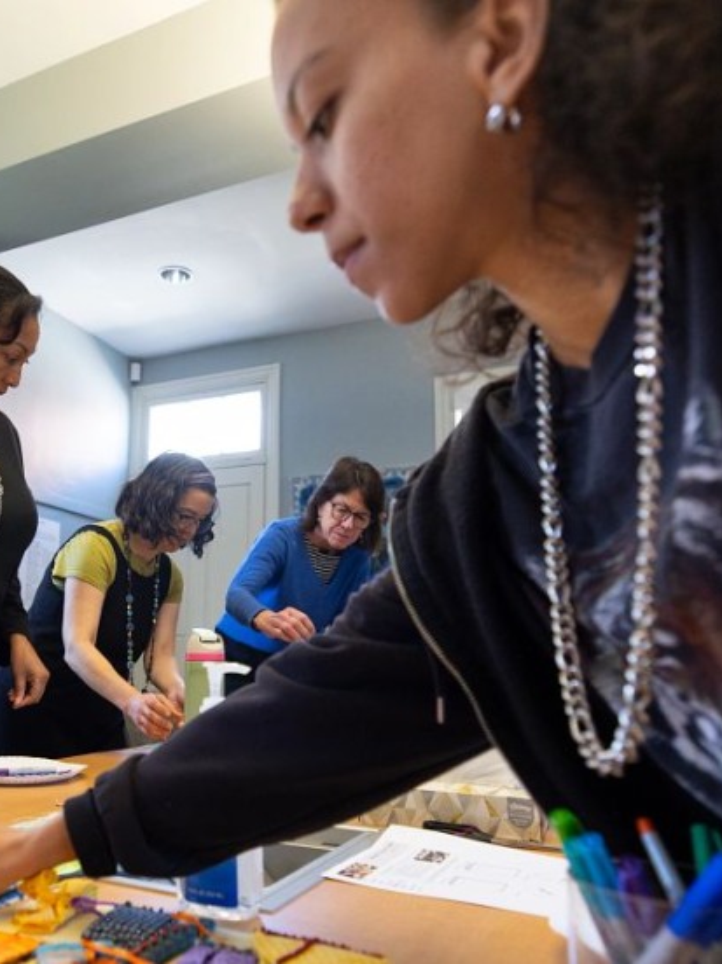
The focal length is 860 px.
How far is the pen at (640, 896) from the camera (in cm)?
43.2
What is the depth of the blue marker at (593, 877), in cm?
46.1
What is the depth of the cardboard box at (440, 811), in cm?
117.0
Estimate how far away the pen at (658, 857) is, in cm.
47.8
